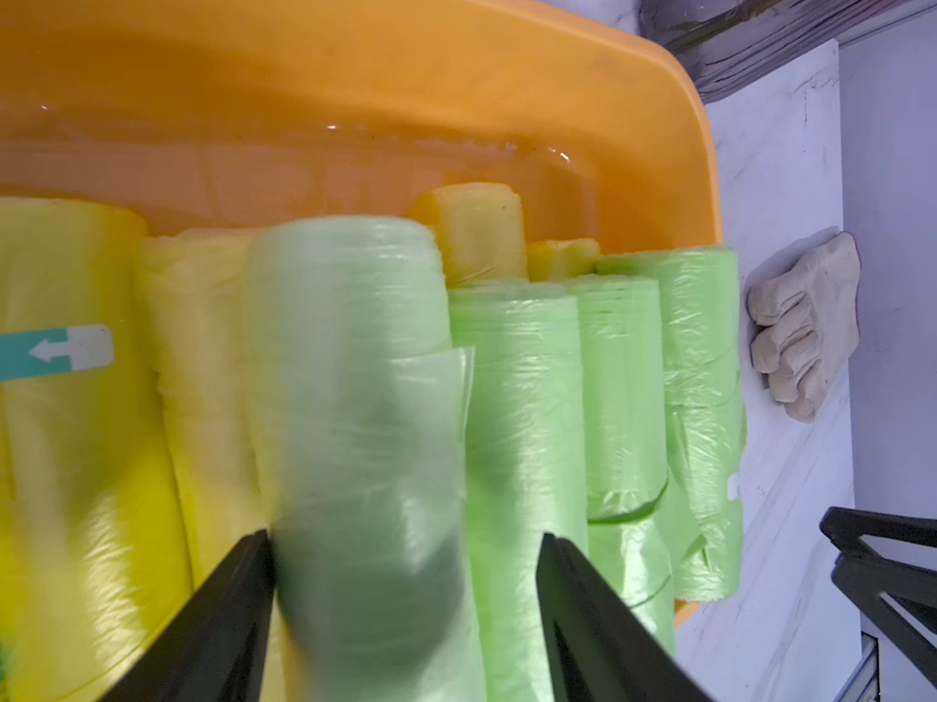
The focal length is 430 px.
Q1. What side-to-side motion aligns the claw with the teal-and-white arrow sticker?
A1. 9.0 cm left

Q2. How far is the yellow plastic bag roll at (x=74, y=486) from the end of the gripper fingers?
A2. 8.6 cm

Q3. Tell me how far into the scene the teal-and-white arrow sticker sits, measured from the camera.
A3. 9.8 cm

